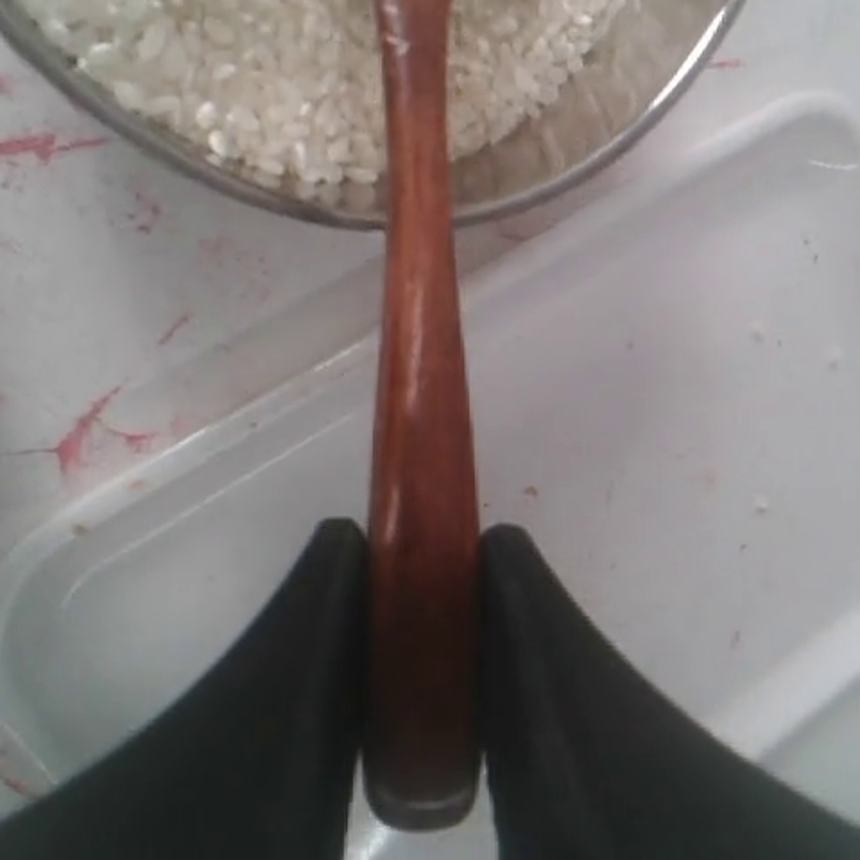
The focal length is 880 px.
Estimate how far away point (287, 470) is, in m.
0.218
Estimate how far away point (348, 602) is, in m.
0.100
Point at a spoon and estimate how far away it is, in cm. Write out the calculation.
Position in the image: (418, 323)
Endpoints: (377, 415), (470, 415)
Apparent span = 470 - 377 = 93 px
Actual span: about 1.2 cm
Distance = focal length * actual span / apparent span = 880 * 1.2 / 93 = 11.4 cm
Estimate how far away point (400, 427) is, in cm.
11.0
